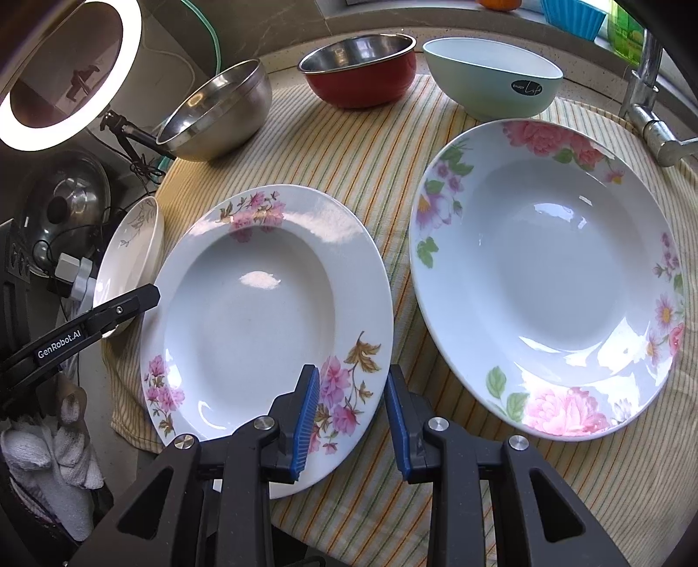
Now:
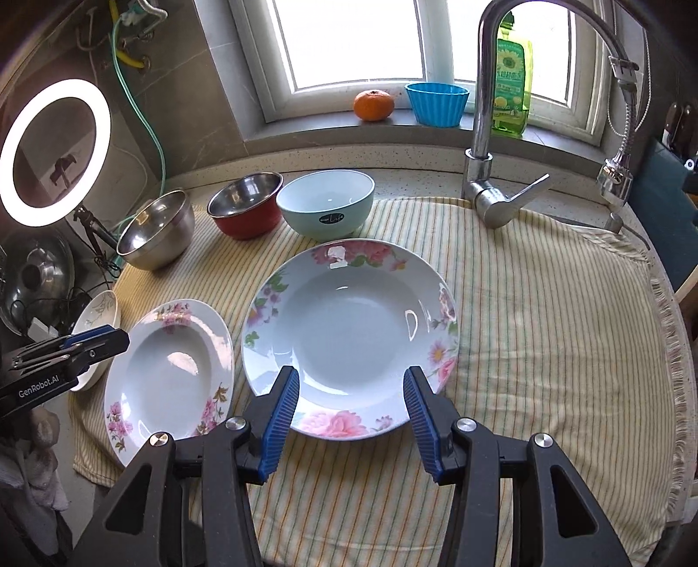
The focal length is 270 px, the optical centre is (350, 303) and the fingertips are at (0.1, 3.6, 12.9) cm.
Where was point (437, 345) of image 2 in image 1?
[664, 301]
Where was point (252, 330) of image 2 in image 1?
[426, 235]
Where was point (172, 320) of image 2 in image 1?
[248, 220]
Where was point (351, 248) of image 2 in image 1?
[555, 135]
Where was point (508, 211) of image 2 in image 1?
[678, 153]
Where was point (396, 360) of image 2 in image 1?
[618, 312]
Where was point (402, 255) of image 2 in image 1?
[616, 165]
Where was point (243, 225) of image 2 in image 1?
[358, 86]
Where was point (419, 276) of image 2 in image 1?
[638, 200]
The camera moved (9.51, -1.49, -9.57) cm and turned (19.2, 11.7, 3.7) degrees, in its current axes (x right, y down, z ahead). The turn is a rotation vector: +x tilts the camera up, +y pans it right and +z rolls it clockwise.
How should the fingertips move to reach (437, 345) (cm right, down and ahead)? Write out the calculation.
Same point in image 1: (664, 301)
Lens distortion: too large to triangulate
Depth ≈ 19.9 cm
Right of the camera ≈ 6.7 cm
Down from the camera ≈ 3.2 cm
From the fingertips = (right, down, depth) − fingertips = (6.7, 3.2, 19.9) − (0.1, 3.6, 12.9) = (6.6, -0.4, 7.0) cm
Between the fingers? no
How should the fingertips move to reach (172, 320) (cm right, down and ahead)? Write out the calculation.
Same point in image 1: (248, 220)
Lens distortion: too large to triangulate
Depth ≈ 25.9 cm
Right of the camera ≈ -20.3 cm
Down from the camera ≈ 2.0 cm
From the fingertips = (right, down, depth) − fingertips = (-20.3, 2.0, 25.9) − (0.1, 3.6, 12.9) = (-20.4, -1.6, 13.0) cm
Between the fingers? no
